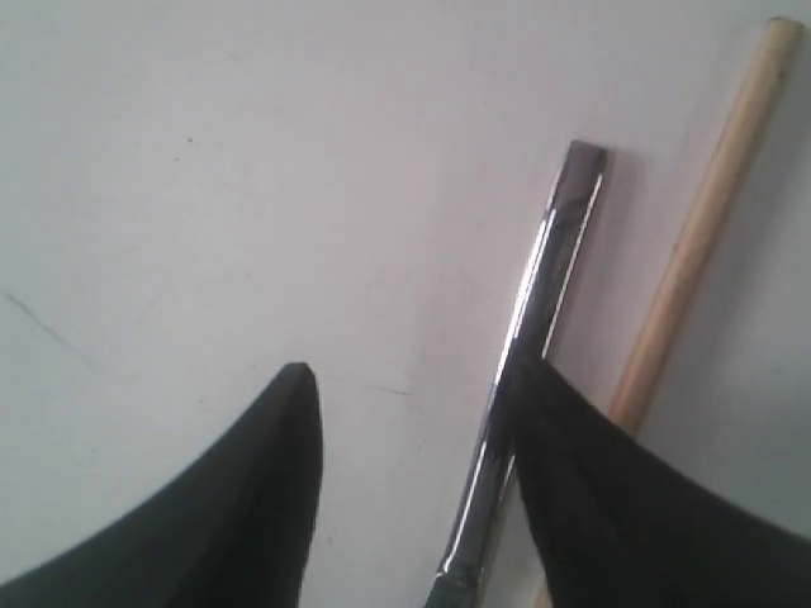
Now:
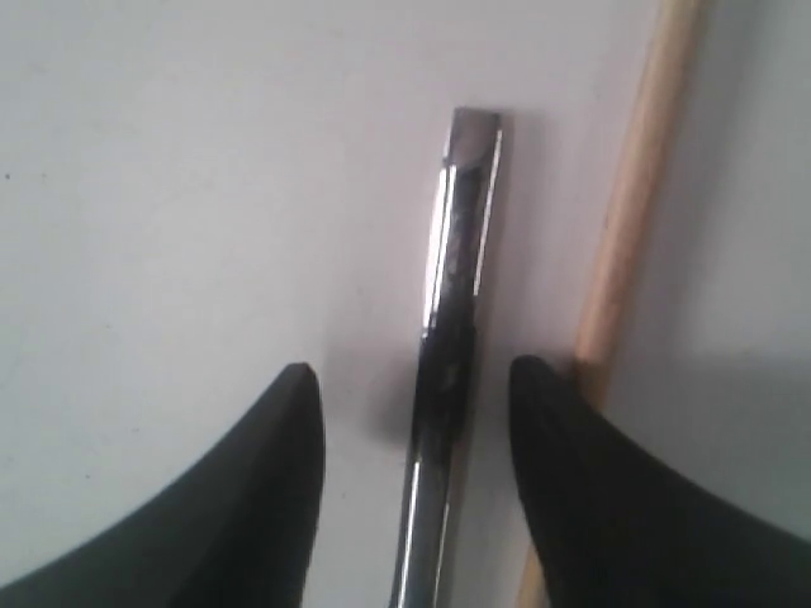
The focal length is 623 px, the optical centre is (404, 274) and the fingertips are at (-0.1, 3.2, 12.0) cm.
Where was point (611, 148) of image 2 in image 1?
[690, 190]
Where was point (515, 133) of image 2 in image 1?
[615, 167]
